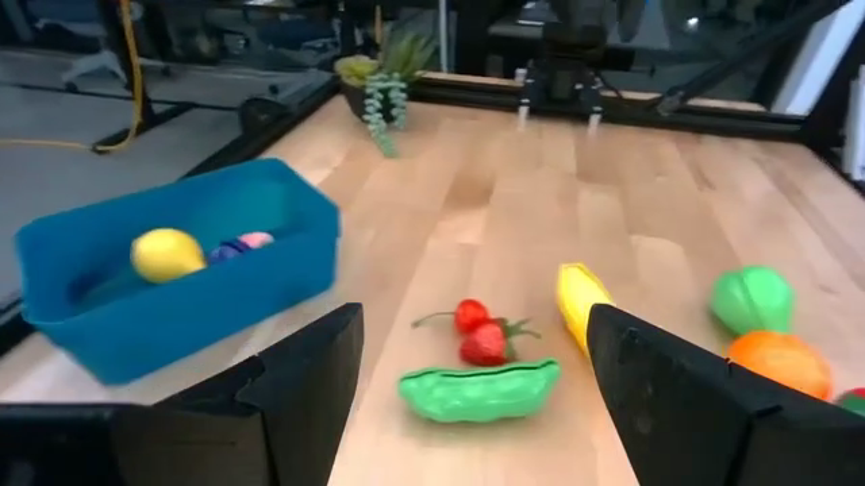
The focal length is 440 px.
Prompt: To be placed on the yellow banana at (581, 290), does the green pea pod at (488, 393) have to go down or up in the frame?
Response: up

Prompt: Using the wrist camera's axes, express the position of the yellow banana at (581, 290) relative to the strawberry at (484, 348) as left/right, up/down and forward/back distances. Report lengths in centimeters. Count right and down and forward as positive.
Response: 7.1, -3.4, 2.9

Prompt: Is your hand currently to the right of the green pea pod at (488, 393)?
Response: No.

